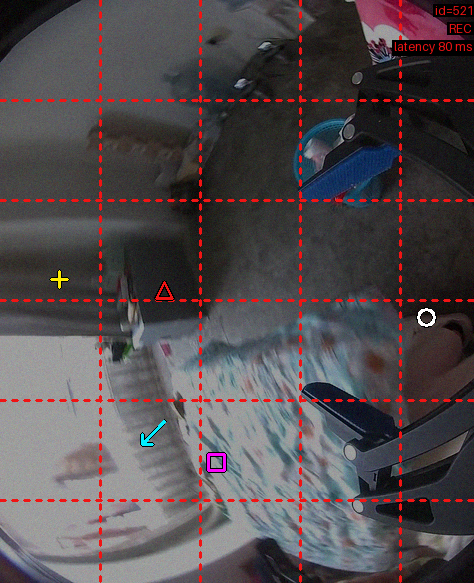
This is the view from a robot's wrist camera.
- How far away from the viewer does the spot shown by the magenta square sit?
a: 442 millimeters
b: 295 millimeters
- a
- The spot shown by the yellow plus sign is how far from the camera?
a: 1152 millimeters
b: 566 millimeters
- a
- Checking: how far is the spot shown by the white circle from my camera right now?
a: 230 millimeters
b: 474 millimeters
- b
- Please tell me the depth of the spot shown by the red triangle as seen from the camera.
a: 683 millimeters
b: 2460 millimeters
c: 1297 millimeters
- c
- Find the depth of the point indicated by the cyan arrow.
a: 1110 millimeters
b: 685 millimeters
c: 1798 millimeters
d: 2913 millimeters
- c
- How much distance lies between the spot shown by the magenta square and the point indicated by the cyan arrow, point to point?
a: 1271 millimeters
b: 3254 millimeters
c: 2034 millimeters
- c
